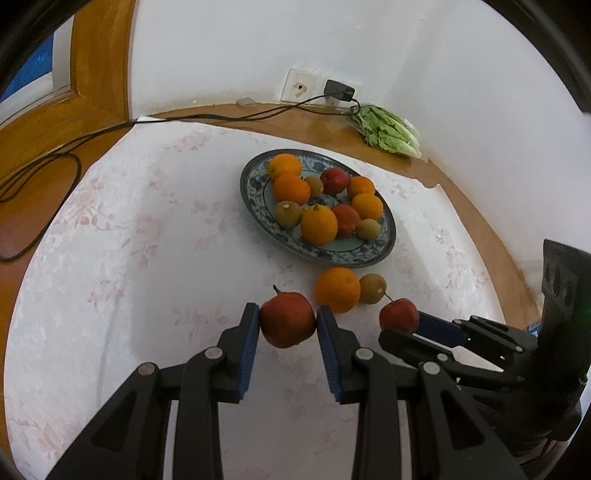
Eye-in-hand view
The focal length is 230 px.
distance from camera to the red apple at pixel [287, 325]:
109 mm
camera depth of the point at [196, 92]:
320 mm
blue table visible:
nope
